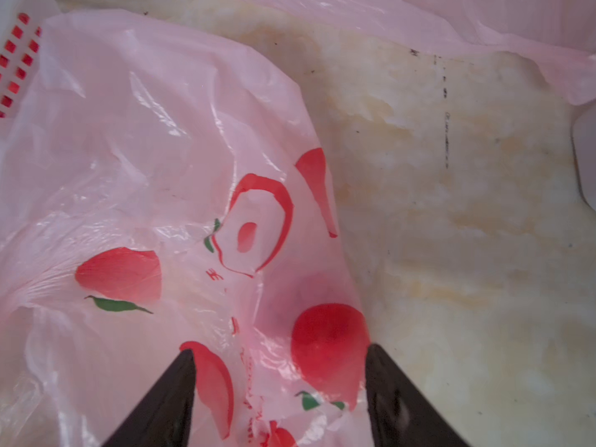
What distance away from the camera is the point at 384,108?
23.1 cm

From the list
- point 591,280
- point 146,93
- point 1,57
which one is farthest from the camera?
point 591,280

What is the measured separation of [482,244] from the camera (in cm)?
21.0

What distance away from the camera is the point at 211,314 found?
0.620 feet

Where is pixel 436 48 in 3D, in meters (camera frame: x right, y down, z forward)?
(0.110, -0.131, 0.231)

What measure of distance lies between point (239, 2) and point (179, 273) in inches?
9.58

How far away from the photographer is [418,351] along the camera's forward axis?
20.1 centimetres

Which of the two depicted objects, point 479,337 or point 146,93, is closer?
point 146,93

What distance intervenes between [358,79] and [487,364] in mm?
214

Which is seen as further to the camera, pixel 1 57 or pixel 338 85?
pixel 338 85

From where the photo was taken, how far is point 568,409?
7.54 inches

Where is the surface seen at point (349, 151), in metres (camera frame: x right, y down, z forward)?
(0.040, -0.054, 0.227)

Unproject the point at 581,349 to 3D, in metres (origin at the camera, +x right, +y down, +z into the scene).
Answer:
(0.177, 0.074, 0.197)

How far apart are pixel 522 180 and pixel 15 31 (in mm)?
349

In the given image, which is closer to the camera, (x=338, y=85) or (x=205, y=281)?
(x=205, y=281)

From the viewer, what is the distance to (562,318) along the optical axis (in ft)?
0.656

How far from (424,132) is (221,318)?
200 mm

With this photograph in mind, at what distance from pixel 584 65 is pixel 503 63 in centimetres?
5.7

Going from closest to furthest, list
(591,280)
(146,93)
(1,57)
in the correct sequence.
1. (146,93)
2. (1,57)
3. (591,280)

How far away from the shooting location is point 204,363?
0.575 ft

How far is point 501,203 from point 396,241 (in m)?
0.077

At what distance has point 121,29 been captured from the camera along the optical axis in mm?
121

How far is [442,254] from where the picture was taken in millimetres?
210
